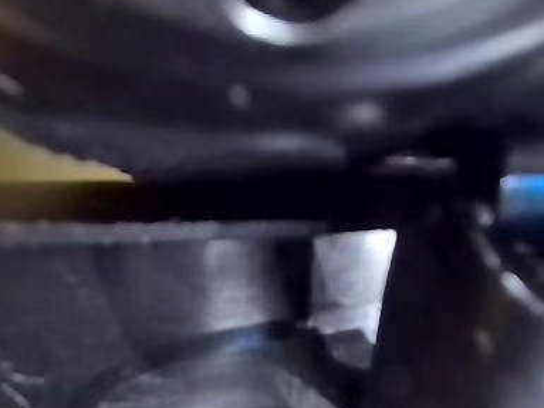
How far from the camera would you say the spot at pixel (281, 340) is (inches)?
Estimated at 4.0 inches.
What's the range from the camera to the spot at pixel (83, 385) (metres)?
The camera is 0.100 metres from the spot at pixel (83, 385).
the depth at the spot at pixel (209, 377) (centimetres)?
I'd say 10.2 centimetres.
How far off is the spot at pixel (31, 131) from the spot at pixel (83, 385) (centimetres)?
It comes to 7.3 centimetres.
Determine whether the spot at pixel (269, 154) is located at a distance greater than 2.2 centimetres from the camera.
yes
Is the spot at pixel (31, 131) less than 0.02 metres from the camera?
no
